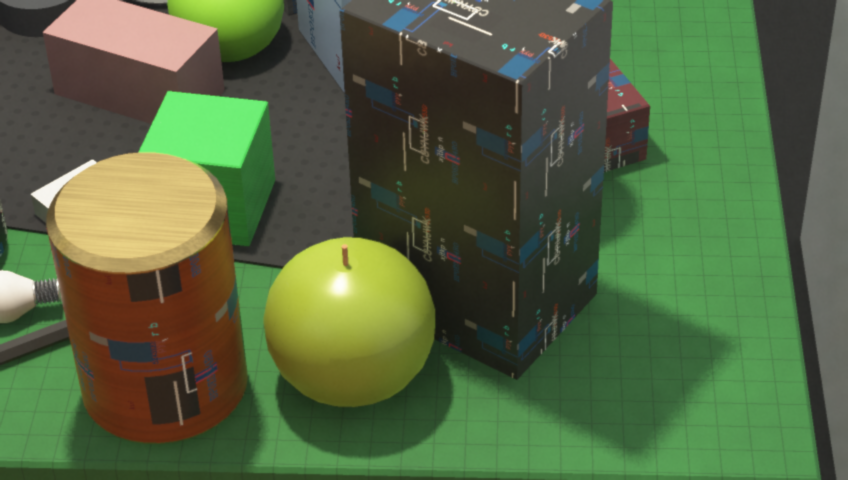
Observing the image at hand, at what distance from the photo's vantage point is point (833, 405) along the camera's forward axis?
1.88 meters

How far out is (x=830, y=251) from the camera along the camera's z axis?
1914mm

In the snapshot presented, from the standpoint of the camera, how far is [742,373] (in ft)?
2.77

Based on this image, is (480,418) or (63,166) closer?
(480,418)

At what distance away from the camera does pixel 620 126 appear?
0.93 meters

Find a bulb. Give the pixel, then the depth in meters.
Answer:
[24, 295], 0.866 meters

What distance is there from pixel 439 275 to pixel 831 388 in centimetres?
114.5

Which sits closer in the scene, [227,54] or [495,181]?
[495,181]

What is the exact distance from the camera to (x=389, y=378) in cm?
80.1

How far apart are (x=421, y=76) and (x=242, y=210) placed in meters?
0.17

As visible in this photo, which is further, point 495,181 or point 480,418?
point 480,418

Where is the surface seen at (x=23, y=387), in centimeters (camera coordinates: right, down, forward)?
(-18.0, 6.6, 84.6)

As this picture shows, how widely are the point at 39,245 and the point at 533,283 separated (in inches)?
10.11

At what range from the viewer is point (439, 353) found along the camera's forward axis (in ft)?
2.81

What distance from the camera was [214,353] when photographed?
2.607 feet

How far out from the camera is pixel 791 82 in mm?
2332

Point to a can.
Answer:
(150, 296)

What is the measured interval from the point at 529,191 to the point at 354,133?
0.282 ft

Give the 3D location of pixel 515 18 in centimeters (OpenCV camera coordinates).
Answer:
(3.7, -9.0, 76.2)
